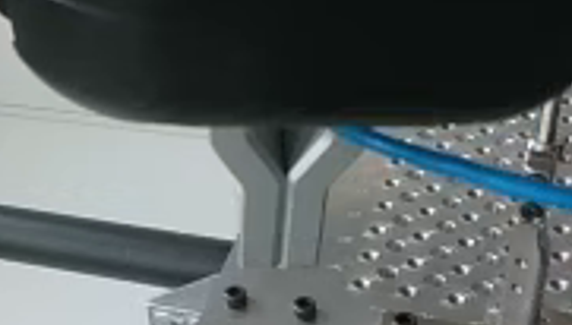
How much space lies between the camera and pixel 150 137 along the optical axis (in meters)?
1.849

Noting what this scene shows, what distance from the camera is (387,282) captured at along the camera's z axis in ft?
1.393

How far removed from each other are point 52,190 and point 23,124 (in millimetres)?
247

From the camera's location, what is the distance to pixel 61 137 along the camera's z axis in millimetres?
1855

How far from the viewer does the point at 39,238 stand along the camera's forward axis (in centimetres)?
50.3

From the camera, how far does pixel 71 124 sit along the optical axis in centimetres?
189.2

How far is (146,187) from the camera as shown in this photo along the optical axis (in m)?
1.710

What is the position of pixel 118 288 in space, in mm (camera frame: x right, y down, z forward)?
(-265, 201, 1502)

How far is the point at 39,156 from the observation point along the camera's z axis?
180.2 cm

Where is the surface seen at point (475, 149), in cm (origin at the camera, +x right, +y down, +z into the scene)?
(9.9, -0.7, 51.5)

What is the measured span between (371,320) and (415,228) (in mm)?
68

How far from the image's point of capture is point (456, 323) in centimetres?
39.8

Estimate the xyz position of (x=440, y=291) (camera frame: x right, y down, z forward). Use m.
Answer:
(0.066, 0.056, 0.419)

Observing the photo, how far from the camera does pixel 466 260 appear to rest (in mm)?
437
